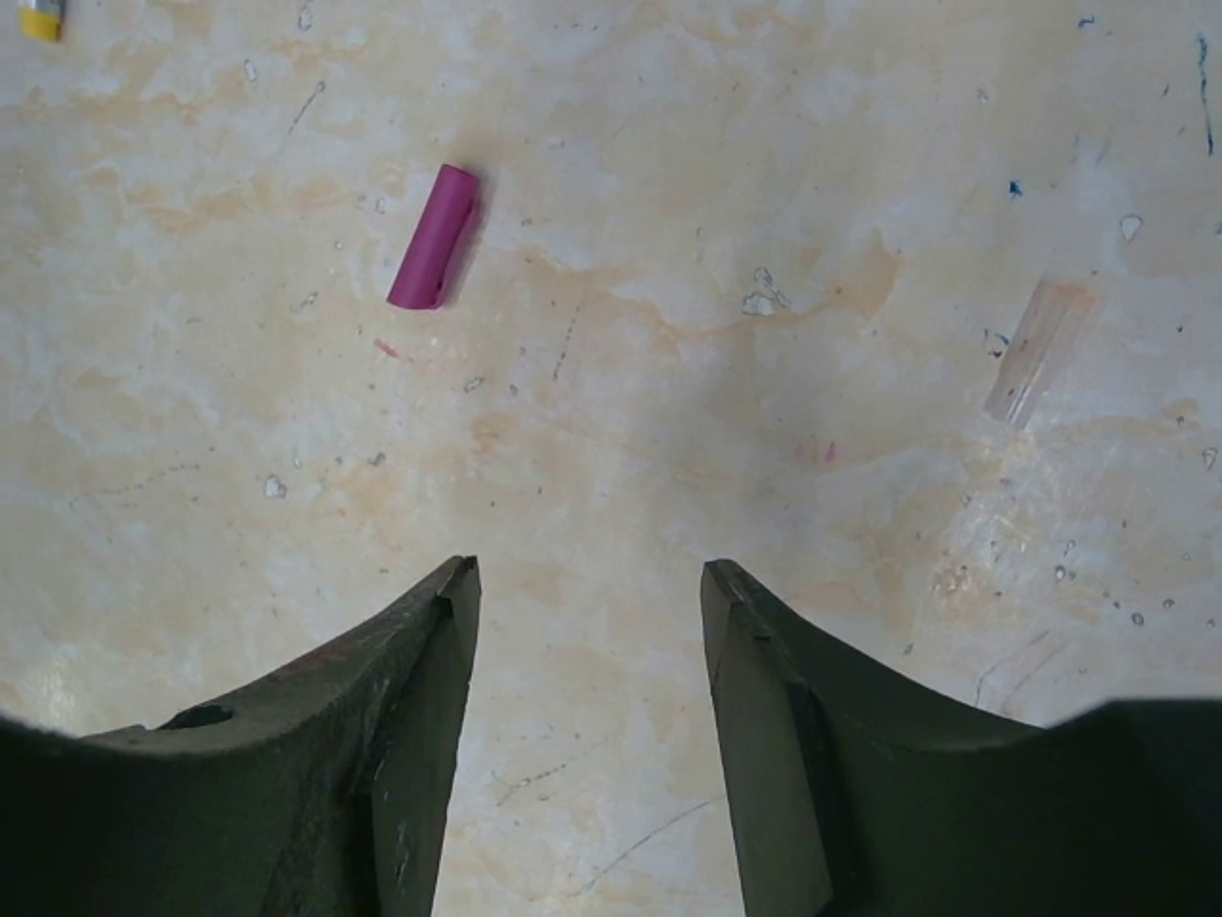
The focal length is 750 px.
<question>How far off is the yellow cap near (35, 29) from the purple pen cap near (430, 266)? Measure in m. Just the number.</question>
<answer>0.156</answer>
